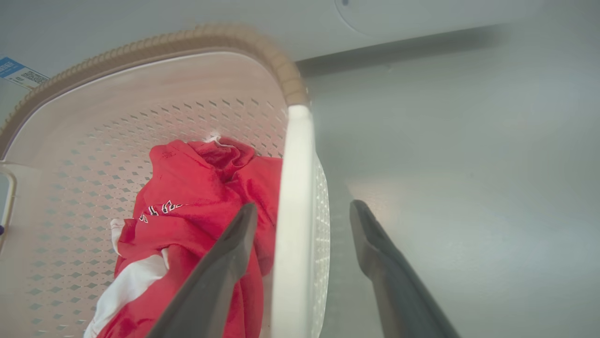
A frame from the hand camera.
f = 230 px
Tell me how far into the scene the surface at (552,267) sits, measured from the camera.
About 162 millimeters.
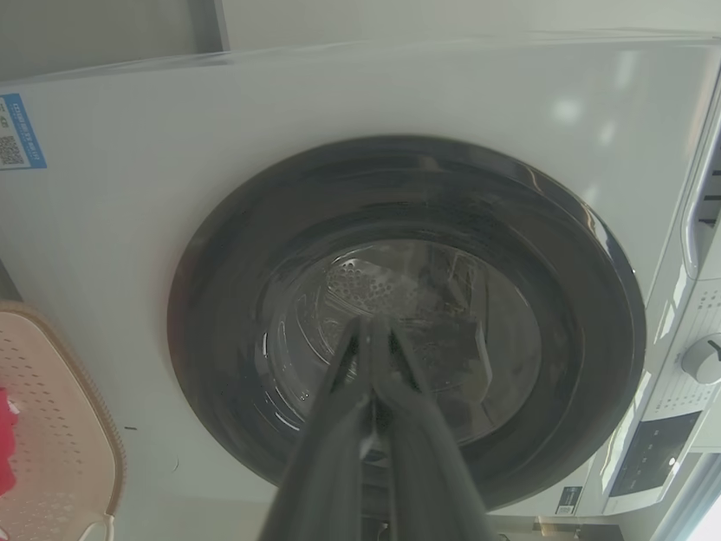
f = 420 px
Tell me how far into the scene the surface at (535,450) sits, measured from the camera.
About 447 millimeters.
